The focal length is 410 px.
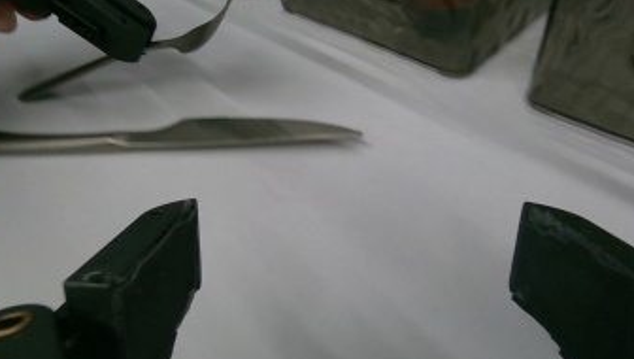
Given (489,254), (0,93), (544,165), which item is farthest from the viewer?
(0,93)

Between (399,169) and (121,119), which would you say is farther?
(121,119)

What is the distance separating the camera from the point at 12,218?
0.19 meters

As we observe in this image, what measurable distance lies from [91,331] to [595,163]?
179 mm

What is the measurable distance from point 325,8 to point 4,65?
0.24 metres

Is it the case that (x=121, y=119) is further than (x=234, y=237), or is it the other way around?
(x=121, y=119)

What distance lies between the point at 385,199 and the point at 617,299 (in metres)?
0.10

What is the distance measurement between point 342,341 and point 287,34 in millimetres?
202

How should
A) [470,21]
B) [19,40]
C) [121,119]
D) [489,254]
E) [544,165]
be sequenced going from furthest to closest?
[19,40], [121,119], [470,21], [544,165], [489,254]

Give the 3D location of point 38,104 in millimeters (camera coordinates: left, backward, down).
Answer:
(177, -260, -47)

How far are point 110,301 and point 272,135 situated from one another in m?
0.14

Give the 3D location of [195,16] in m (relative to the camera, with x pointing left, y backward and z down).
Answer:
(0.091, -0.310, -0.123)

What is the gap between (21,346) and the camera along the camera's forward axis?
0.173 ft

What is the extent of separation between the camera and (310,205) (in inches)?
6.74

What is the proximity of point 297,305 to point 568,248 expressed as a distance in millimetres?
90

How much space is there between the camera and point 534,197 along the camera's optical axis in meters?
0.16

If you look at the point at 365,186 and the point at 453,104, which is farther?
the point at 453,104

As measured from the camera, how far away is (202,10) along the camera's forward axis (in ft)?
1.03

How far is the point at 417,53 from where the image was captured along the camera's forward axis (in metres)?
0.22

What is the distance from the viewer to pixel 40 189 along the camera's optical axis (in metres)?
0.20

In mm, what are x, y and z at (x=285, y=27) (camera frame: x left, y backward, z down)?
(21, -275, -101)

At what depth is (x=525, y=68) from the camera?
0.686 ft

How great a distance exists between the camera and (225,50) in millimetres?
269
